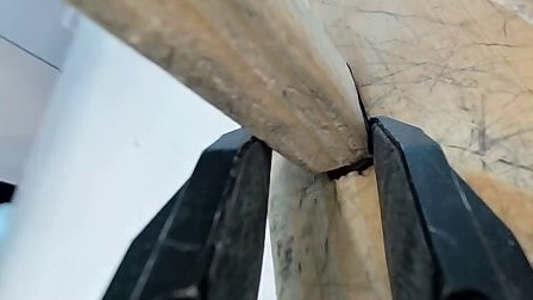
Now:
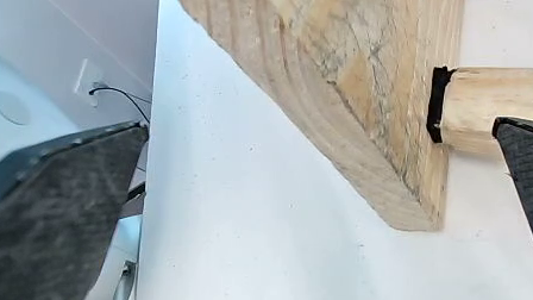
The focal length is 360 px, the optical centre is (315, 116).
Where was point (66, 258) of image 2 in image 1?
on the gripper
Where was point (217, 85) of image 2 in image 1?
hidden
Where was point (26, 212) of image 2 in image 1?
on the gripper
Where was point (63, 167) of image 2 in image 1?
on the gripper
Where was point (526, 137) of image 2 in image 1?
on the gripper
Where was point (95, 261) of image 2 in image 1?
on the gripper
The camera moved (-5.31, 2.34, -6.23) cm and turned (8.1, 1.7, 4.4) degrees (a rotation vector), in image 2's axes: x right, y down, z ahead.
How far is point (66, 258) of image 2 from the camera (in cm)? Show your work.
Same point in image 1: it moves with the camera, so can't triangulate
Depth ~ 6.8 cm
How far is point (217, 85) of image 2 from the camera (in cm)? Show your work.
Same point in image 1: hidden, so can't triangulate
Depth ~ 33.7 cm
